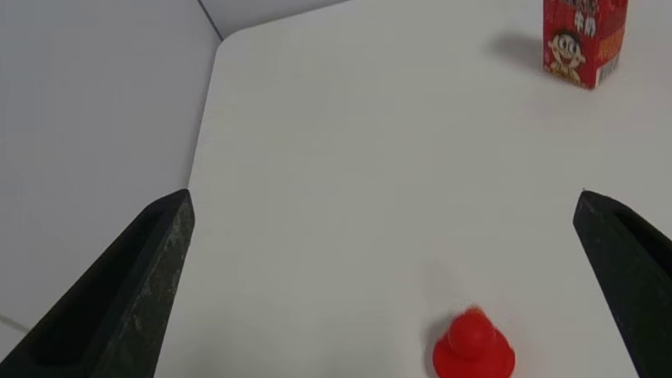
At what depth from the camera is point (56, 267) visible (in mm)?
331

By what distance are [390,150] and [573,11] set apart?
166 millimetres

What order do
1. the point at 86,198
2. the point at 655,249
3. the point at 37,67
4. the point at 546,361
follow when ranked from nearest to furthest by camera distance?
the point at 655,249
the point at 546,361
the point at 37,67
the point at 86,198

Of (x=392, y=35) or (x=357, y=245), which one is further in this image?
(x=392, y=35)

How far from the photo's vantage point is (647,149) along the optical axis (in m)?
0.365

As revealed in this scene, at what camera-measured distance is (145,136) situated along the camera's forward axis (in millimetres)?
451

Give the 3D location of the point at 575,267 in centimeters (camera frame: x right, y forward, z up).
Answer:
(15.3, 33.2, -5.0)

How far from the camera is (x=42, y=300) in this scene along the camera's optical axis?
31.6cm

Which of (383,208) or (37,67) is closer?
(37,67)

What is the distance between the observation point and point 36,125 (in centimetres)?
33.6

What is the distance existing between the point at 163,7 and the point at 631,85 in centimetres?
41.6

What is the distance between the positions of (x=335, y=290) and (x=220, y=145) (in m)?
0.205

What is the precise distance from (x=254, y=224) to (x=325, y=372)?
144 millimetres

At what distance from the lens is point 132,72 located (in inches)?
17.56

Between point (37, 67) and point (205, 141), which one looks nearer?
point (37, 67)

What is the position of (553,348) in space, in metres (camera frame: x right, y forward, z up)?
(0.130, 0.308, -0.095)

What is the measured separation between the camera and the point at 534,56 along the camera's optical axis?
448 millimetres

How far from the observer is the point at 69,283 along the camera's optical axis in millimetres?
339

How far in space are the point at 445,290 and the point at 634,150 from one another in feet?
0.545

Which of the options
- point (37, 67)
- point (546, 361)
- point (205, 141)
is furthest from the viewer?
point (205, 141)

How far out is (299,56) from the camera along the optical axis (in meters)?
0.549

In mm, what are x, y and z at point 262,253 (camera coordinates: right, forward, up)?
(-58, 417, -51)

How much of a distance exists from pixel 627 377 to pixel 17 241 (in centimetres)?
35.8
